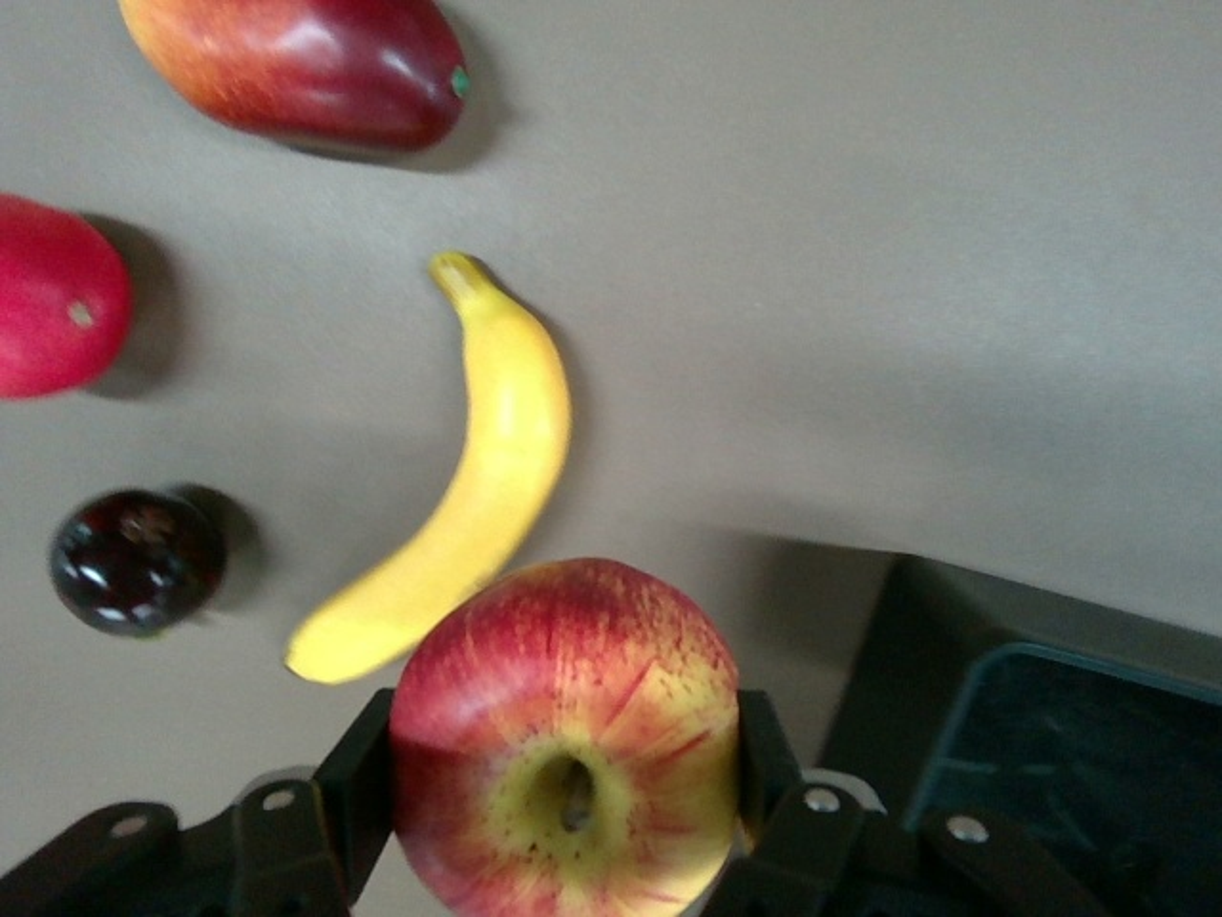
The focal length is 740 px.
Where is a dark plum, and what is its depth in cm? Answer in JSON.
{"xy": [134, 558], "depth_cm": 28.2}
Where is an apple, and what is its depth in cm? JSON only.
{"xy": [564, 767], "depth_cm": 13.7}
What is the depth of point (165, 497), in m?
0.300
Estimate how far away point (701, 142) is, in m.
0.283
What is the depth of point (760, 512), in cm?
31.4
